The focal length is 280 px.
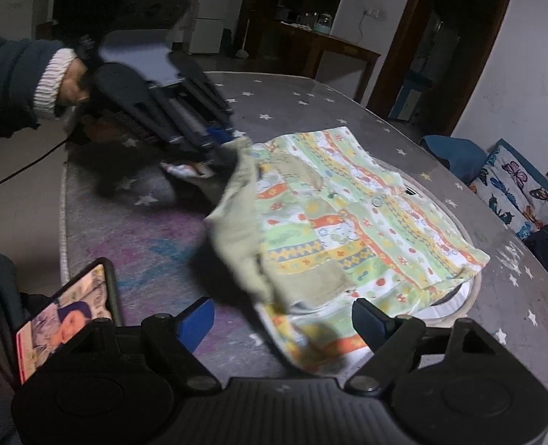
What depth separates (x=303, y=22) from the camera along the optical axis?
82.72 inches

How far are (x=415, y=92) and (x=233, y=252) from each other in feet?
11.68

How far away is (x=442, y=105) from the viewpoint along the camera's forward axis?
10.135ft

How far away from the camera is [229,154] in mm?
205

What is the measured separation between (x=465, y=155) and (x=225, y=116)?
1460mm

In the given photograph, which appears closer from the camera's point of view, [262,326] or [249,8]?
[262,326]

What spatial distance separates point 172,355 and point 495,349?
0.10 meters

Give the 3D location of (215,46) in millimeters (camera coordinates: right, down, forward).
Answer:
(-944, -2801, 3709)

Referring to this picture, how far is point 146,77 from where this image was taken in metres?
0.17

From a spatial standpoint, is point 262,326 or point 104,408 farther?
point 262,326

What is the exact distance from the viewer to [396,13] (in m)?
1.79

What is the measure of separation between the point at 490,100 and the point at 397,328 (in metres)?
2.19

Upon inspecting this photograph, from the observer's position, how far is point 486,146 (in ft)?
4.98

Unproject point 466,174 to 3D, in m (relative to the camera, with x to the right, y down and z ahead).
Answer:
(1.095, -0.289, 1.291)

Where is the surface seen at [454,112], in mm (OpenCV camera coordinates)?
(1369, -867, 1680)

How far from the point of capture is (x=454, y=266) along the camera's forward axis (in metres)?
0.29

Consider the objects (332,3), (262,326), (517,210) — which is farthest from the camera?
(332,3)

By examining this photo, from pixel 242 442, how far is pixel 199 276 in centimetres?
18.1

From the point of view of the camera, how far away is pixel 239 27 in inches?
149.86

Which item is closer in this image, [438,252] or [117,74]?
[117,74]

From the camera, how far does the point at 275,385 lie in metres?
0.05

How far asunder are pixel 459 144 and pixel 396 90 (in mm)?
1381

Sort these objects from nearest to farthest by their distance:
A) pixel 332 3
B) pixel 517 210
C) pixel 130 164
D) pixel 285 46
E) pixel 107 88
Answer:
pixel 107 88 < pixel 130 164 < pixel 517 210 < pixel 332 3 < pixel 285 46
